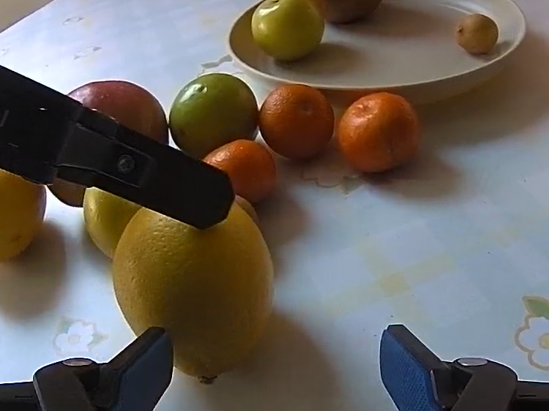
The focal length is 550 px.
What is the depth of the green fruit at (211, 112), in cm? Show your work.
Physical size ≈ 4.5 cm
Endpoints: (170, 128), (254, 97)
Size in the image = sqrt((254 - 170)^2 + (128 - 97)^2) = 90 px
Distance = focal length * physical size / size in the image = 550 * 4.5 / 90 = 27.5 cm
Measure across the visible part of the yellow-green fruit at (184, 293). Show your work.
Physical size ≈ 4.9 cm
Endpoints: (116, 297), (272, 289)
Size in the image = sqrt((272 - 116)^2 + (297 - 289)^2) = 156 px
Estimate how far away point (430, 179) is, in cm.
25.0
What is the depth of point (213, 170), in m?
0.156
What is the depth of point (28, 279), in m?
0.247
